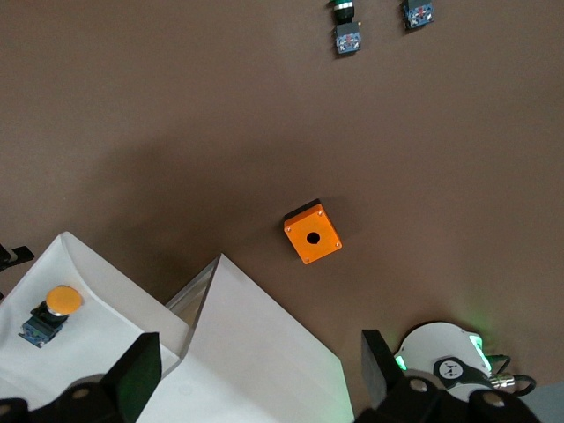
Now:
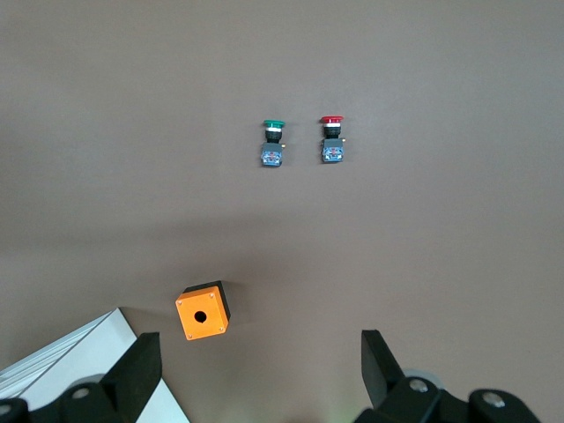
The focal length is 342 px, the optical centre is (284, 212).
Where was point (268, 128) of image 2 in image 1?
[337, 6]
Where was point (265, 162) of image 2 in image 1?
[342, 50]
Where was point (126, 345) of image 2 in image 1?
[244, 284]
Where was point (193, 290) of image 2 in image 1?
[296, 214]
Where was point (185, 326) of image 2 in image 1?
[300, 251]
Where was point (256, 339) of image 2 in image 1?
[368, 248]
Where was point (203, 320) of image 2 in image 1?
[316, 240]
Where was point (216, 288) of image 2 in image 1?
[320, 206]
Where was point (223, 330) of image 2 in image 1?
[339, 246]
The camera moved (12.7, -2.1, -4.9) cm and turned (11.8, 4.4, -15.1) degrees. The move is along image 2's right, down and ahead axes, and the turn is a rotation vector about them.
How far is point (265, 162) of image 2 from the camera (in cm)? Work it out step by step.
Match in image 1: (342, 50)
Lens distortion: small
Without the rotation = (342, 50) rotated by (-11.8, -4.4, 15.1) degrees = (341, 146)
Disparity in x = 341 - 265 = 76 px
Pixels from centre = 341 - 284 = 57 px
Depth = (focal length · move right - pixels from centre · move ahead) / disparity = (342 · 12.7 - 57 · (-4.9)) / 76 = (4343.4 - (-279.3)) / 76 = 4622.7 / 76 = 60.8 cm
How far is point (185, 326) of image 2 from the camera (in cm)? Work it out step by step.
Match in image 1: (300, 251)
Lens distortion: small
Without the rotation = (300, 251) rotated by (-11.8, -4.4, 15.1) degrees = (253, 324)
Disparity in x = 253 - 185 = 68 px
Pixels from centre = 253 - 284 = -31 px
Depth = (focal length · move right - pixels from centre · move ahead) / disparity = (342 · 12.7 - (-31) · (-4.9)) / 68 = (4343.4 - 151.9) / 68 = 4191.5 / 68 = 61.6 cm
